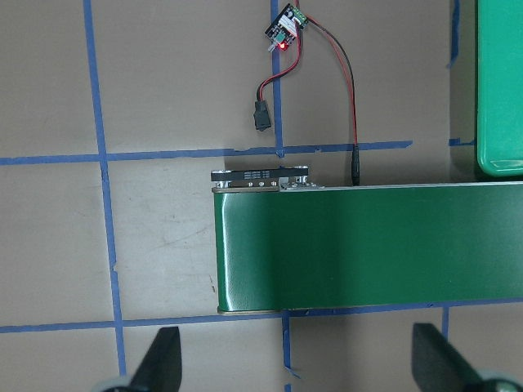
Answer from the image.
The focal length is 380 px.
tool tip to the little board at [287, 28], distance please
approx. 16.8 inches
